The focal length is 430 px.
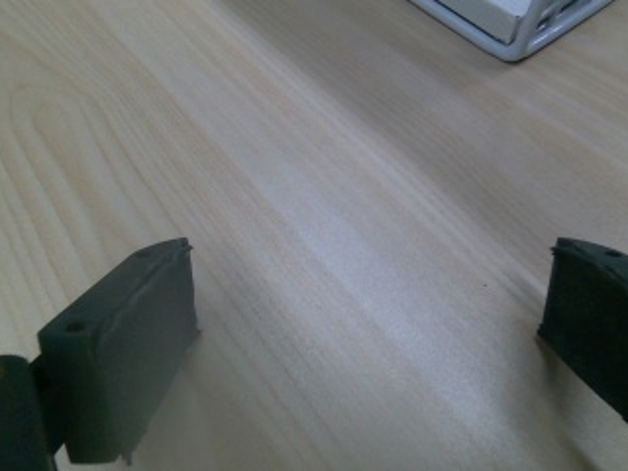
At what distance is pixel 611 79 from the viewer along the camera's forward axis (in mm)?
184

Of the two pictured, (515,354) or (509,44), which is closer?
(515,354)

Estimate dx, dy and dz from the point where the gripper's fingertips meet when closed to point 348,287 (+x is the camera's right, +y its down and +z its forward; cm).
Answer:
(-0.2, 1.1, 3.1)

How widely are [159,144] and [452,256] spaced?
0.123 metres

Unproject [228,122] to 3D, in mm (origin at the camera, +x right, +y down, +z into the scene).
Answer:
(-36, -47, 180)

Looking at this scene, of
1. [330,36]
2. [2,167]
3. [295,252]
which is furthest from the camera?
[330,36]

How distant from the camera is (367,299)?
5.55 inches

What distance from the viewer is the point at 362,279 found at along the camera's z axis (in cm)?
14.4

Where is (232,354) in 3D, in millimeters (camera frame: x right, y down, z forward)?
(-25, 37, 134)

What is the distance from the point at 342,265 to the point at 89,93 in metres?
0.139

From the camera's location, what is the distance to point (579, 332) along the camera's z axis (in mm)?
91

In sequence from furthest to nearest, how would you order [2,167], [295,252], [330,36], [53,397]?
[330,36]
[2,167]
[295,252]
[53,397]

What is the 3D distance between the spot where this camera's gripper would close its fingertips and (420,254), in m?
0.043

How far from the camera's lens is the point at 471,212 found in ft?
0.507

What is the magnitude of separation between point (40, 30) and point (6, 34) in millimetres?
16

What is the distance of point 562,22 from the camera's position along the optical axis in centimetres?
19.0

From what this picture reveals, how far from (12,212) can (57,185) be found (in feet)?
0.060

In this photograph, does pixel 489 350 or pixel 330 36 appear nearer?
pixel 489 350

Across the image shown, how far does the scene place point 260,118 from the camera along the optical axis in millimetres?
180

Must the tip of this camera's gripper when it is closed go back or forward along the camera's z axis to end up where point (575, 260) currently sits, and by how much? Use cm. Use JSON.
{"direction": "back", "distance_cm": 2.2}

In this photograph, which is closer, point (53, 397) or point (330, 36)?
point (53, 397)

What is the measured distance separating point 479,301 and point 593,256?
55 millimetres

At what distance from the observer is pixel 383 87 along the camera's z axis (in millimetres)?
187

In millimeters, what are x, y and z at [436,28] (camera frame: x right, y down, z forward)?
(60, -102, 206)

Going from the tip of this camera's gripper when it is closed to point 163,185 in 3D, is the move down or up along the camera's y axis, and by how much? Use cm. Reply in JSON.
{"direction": "up", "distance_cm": 2.6}

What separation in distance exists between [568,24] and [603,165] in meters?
0.078

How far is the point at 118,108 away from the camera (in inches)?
7.33
